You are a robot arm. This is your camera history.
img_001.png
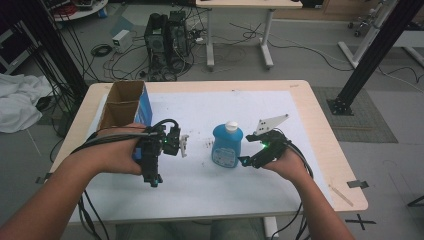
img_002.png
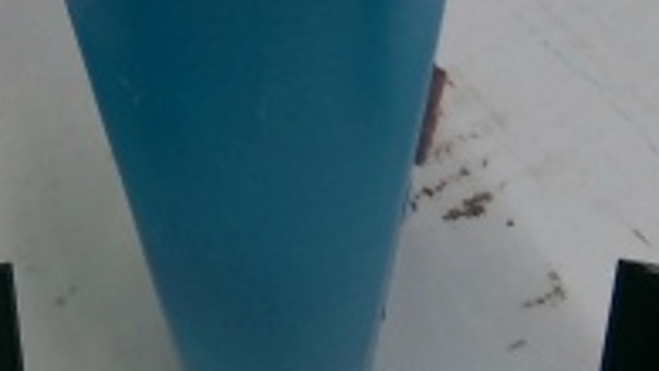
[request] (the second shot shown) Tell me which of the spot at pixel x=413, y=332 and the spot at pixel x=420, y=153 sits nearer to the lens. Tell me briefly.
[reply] The spot at pixel x=413, y=332 is nearer the lens.
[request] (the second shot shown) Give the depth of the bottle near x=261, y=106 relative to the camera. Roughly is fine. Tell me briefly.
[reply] 4 inches from the camera.
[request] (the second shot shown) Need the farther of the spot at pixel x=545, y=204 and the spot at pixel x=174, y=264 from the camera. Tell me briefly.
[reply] The spot at pixel x=545, y=204 is further.
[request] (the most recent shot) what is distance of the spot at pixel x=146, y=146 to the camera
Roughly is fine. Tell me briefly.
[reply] That's 4 inches.
